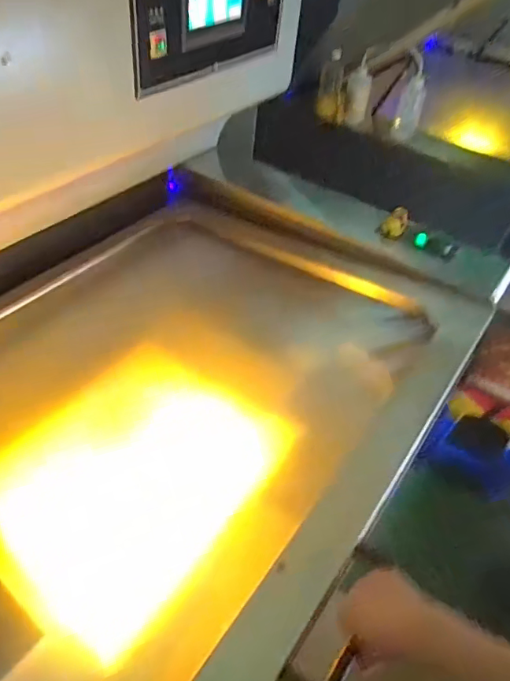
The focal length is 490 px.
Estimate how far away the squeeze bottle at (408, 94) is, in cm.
157.5
